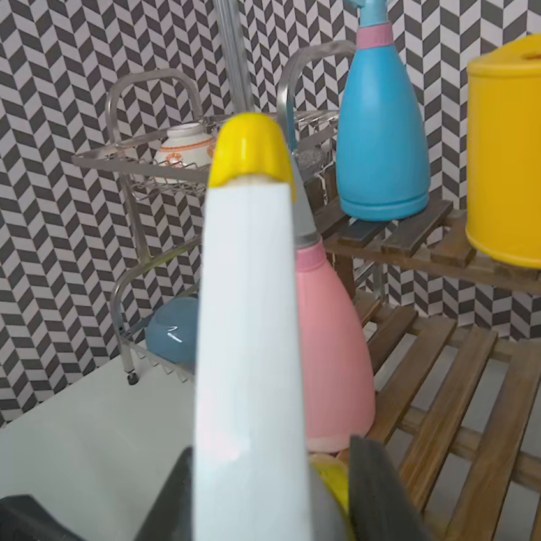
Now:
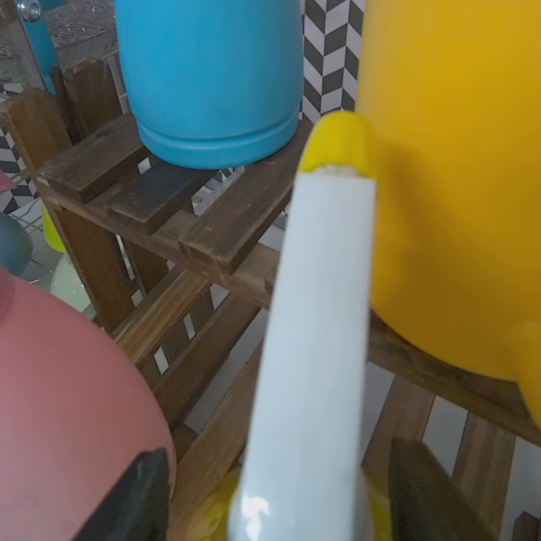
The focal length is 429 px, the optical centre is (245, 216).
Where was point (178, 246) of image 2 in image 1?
[380, 249]
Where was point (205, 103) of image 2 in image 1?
[388, 185]
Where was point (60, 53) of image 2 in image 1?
[301, 173]
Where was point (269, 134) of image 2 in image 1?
[416, 201]
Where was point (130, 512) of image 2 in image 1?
on the gripper
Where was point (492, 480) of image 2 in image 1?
out of view
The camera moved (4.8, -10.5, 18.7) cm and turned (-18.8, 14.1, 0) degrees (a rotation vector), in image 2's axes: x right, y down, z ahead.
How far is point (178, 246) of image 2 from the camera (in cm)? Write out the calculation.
Match in image 1: (380, 249)
Lens distortion: small
Corrected for the turn = (380, 249) rotated by (18.8, -14.1, 0) degrees = (272, 107)
Disparity in y = 107 - 246 = -139 px
Pixels from centre = 107 - 216 = -109 px
Depth = (focal length * move down - pixels from centre * move ahead) / disparity = (429 * (-10.5) - (-109) * 18.7) / (-139) = (-4504.5 - (-2038.3)) / (-139) = -2466.2 / (-139) = 17.7 cm
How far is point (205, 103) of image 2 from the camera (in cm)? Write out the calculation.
Match in image 1: (388, 185)
Lens distortion: small, but non-square pixels can throw off triangulation
Depth ~ 17.6 cm
